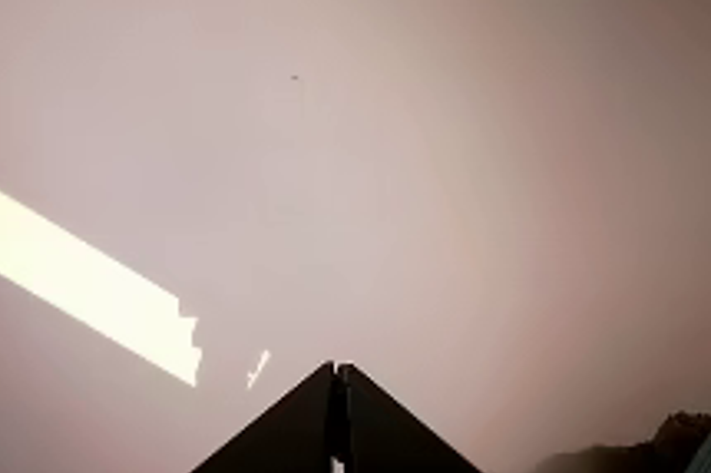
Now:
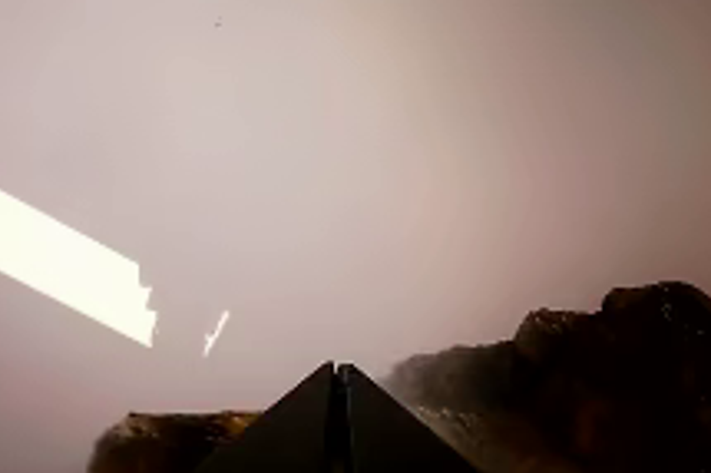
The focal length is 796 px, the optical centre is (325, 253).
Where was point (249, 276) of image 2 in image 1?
[291, 317]
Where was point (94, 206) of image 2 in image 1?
[144, 246]
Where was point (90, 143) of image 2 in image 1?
[144, 186]
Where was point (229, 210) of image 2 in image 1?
[274, 252]
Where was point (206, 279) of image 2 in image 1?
[249, 319]
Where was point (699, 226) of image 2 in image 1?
out of view
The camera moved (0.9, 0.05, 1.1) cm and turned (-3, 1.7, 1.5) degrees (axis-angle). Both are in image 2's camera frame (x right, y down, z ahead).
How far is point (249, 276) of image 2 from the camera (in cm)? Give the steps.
Same point in image 1: (291, 317)
Lens distortion: small
Corrected for the turn = (291, 317) rotated by (3, -1.7, -1.5) degrees = (269, 276)
Parallax in x = 269 - 249 = 20 px
Pixels from centre = 269 - 325 = -56 px
Depth = (focal length * move right - pixels from centre * move ahead) / parallax = (796 * 0.9 - (-56) * 1.1) / 20 = (716.4 - (-61.6)) / 20 = 778 / 20 = 38.9 cm
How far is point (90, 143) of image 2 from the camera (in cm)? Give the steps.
Same point in image 1: (144, 186)
Lens distortion: small
Corrected for the turn = (144, 186) rotated by (3, -1.7, -1.5) degrees = (116, 148)
Parallax in x = 116 - 90 = 26 px
Pixels from centre = 116 - 325 = -209 px
Depth = (focal length * move right - pixels from centre * move ahead) / parallax = (796 * 0.9 - (-209) * 1.1) / 26 = (716.4 - (-229.9)) / 26 = 946.3 / 26 = 36.4 cm
